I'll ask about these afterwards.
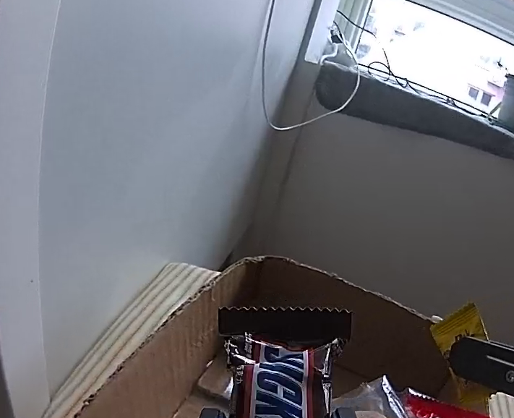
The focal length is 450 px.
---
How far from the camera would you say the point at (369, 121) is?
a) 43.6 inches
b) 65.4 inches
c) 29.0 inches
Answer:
c
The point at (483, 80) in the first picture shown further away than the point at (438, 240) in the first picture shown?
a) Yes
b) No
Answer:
a
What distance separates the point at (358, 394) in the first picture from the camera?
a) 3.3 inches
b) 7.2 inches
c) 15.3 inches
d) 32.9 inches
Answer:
b
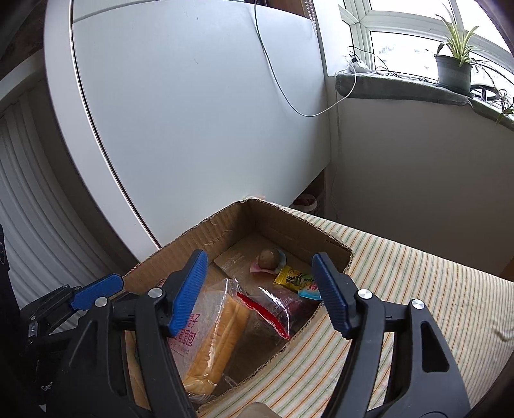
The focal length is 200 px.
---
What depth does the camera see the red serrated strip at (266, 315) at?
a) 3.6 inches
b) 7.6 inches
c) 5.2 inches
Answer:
c
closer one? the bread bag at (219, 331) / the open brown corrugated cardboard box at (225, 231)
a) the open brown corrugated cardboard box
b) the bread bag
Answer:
b
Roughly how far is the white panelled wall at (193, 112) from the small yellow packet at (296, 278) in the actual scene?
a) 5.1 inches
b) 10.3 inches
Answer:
b
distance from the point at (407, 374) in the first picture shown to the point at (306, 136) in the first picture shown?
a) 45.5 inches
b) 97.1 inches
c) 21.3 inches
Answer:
c
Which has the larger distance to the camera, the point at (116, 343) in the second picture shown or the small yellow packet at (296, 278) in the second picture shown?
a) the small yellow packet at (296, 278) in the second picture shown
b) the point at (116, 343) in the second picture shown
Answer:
a
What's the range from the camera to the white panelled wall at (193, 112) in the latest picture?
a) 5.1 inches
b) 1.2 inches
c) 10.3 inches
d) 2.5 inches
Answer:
c
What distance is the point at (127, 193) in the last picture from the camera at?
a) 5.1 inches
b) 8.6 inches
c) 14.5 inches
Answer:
b
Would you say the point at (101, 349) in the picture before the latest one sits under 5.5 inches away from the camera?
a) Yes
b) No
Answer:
b
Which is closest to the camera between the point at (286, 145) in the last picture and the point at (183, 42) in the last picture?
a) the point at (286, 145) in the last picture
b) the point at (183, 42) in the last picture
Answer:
b
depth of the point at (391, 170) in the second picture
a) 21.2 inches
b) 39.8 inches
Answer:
a
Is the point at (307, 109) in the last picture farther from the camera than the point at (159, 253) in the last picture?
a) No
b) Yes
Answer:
b
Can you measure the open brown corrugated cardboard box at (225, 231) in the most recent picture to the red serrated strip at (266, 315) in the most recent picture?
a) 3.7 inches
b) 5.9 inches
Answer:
b
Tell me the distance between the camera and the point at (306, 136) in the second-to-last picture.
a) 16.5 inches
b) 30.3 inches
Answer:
b
